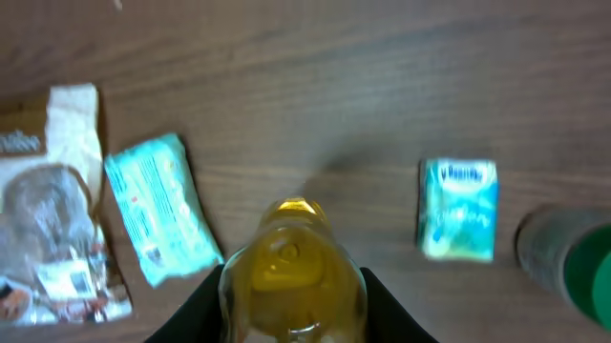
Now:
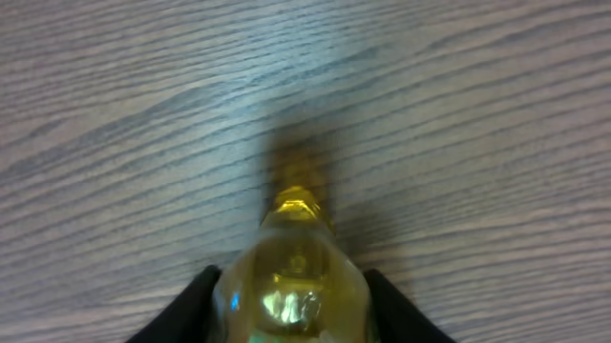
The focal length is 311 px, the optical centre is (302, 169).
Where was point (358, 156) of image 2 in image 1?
[587, 90]
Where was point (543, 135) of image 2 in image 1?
out of view
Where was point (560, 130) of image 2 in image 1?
out of view
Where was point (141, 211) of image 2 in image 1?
[401, 99]
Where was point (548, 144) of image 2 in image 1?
out of view
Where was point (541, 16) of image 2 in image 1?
out of view
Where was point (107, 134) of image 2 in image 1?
[395, 38]
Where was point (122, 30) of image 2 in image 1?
out of view
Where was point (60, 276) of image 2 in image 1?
[324, 136]
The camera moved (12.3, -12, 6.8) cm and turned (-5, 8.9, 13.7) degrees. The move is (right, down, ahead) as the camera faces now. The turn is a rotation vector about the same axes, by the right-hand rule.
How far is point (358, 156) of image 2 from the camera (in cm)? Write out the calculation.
Same point in image 1: (587, 90)
Lens distortion: small
Without the rotation = (587, 90) rotated by (5, -8.9, -13.7) degrees = (490, 16)
Shift in y = 16 − 156 = -140 px
Pixels from centre = 16 − 169 = -153 px
Depth = (focal length × move down − pixels from centre × move ahead) / shift = (311 × (-12) − (-153) × 6.8) / (-140) = (-3732 − (-1040.4)) / (-140) = -2691.6 / (-140) = 19.2 cm
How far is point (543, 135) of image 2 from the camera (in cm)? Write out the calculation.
Same point in image 1: out of view, so can't triangulate
Depth by eye ≈ 18.8 cm
